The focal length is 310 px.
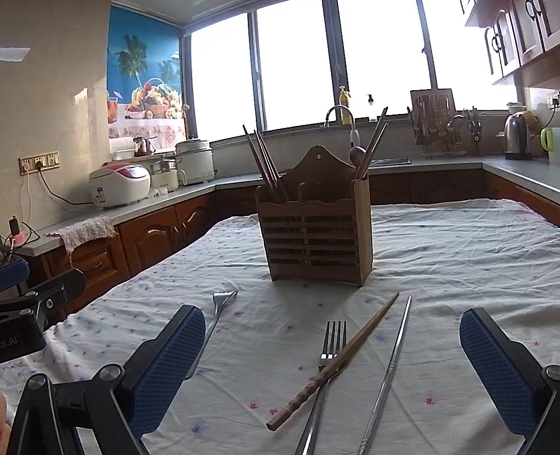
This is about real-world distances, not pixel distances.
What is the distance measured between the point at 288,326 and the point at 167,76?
2.528 meters

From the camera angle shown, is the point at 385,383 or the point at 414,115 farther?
the point at 414,115

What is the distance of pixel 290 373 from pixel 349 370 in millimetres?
52

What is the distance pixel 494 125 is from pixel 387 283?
169.3 cm

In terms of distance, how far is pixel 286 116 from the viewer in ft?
7.346

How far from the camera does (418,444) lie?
14.5cm

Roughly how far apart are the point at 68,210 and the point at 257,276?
144.4cm

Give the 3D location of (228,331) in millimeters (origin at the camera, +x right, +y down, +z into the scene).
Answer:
(-61, 118, 333)

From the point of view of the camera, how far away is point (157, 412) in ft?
0.234

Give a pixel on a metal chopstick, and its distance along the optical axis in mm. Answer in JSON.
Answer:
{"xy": [388, 378], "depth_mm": 214}

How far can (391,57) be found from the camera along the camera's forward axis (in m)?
1.811

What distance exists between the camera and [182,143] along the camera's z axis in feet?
6.502

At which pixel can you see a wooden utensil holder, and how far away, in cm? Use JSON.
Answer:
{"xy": [316, 235], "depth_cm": 40.1}

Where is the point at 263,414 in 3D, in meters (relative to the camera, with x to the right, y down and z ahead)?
(-0.018, 0.144, 0.206)

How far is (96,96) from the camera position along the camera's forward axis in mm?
1510

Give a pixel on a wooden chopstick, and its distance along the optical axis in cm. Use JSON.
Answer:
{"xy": [338, 362], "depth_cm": 24.1}

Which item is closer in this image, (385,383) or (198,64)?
(385,383)

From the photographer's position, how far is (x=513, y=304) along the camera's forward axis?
246 mm

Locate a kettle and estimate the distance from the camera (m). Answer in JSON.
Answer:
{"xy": [515, 135], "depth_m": 1.084}

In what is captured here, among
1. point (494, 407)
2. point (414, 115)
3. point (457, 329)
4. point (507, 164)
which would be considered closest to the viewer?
point (494, 407)

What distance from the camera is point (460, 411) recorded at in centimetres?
15.7
